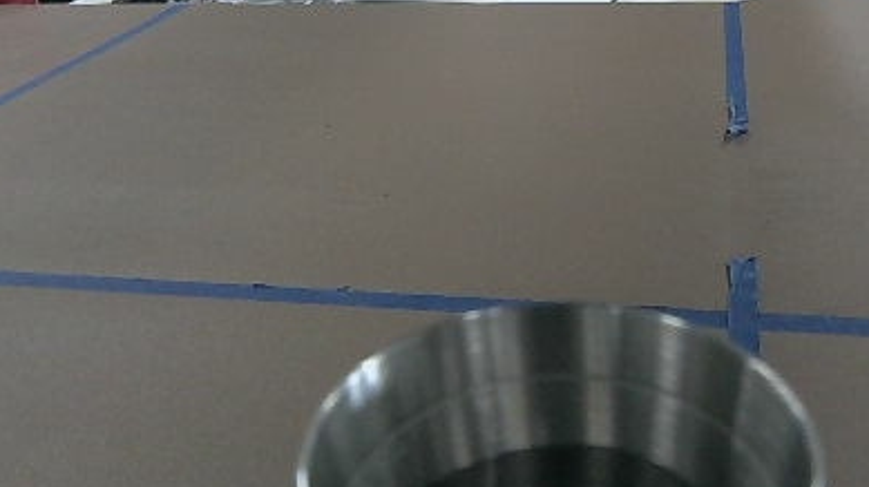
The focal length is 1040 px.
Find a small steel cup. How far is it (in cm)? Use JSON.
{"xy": [546, 461], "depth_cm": 12.0}
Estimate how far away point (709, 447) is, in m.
0.11
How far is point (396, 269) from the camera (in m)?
0.37
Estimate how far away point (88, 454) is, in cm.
28.3
